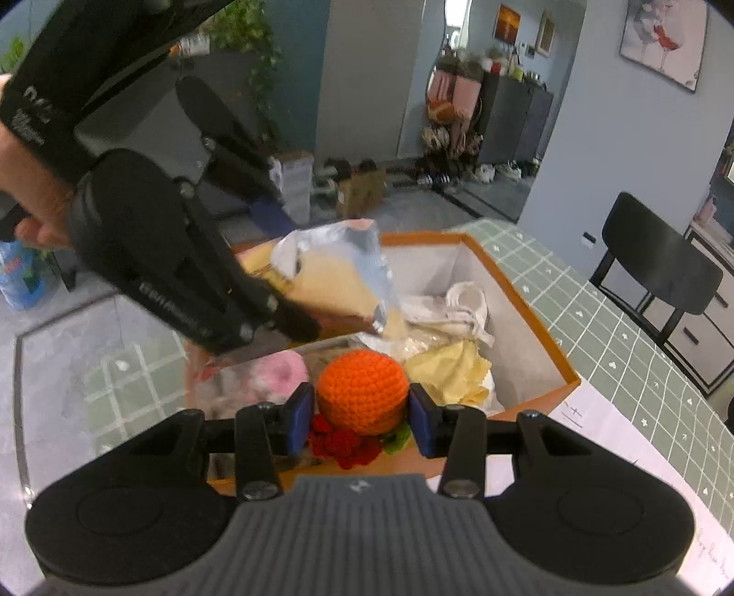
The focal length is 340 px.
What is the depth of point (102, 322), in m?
1.198
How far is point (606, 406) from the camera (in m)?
0.360
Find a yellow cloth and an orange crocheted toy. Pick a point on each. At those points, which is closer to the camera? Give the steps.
Yellow cloth: at (452, 371), depth ≈ 26.2 cm
Orange crocheted toy: at (363, 388), depth ≈ 12.9 cm
Comparison: 12.9 < 26.2
Closer: orange crocheted toy
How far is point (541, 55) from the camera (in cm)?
255.7
